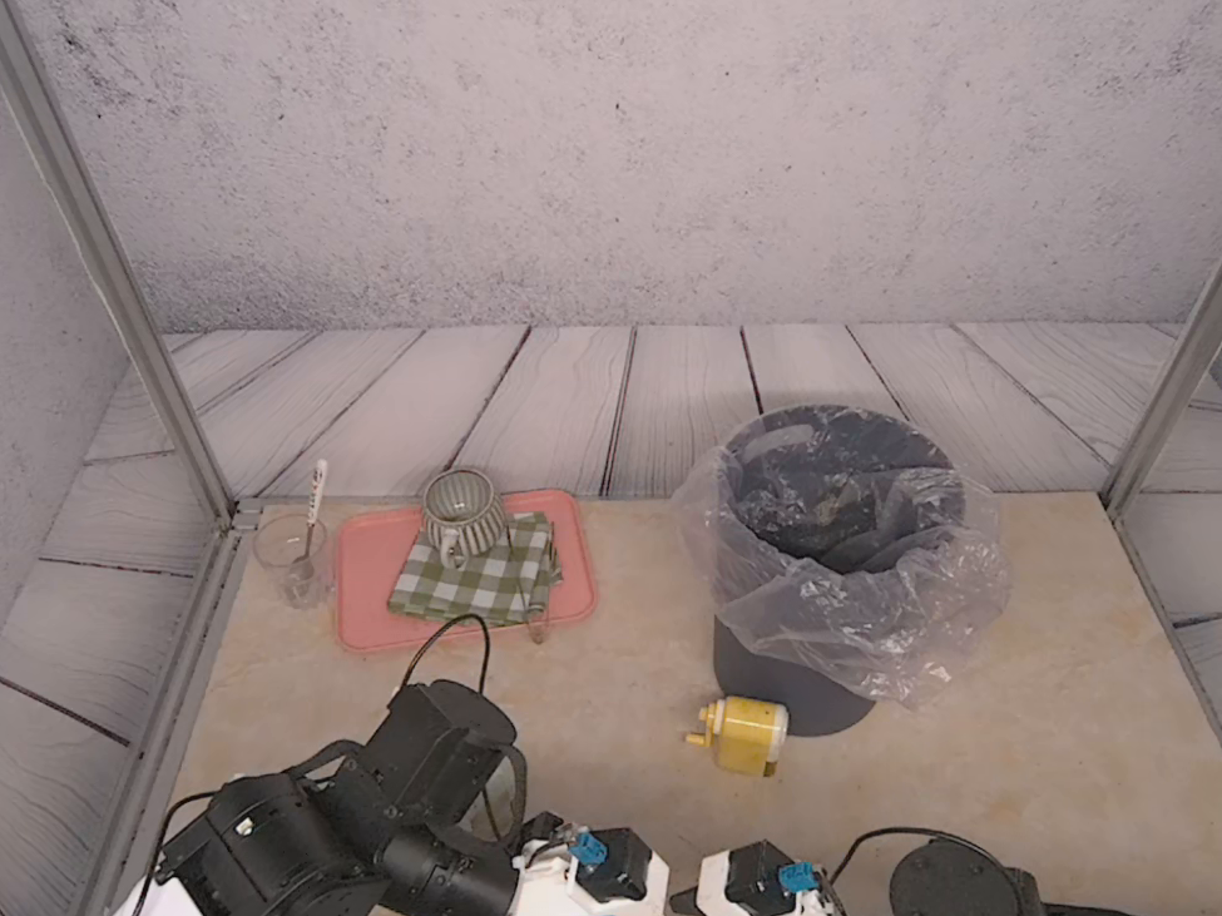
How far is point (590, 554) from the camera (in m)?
1.19
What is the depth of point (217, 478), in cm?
123.0
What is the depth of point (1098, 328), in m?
1.09
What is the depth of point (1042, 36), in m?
0.85
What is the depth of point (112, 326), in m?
1.03
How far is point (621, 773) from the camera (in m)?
0.99
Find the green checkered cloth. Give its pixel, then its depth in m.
(515, 580), 1.132 m
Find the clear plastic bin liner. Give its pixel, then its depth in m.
(842, 533), 0.991 m
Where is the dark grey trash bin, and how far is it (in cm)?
(835, 525), 97.4 cm
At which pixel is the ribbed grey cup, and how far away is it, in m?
(465, 521), 1.112 m
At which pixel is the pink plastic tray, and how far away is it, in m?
(374, 544), 1.188 m
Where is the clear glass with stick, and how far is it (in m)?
(296, 543), 1.126 m
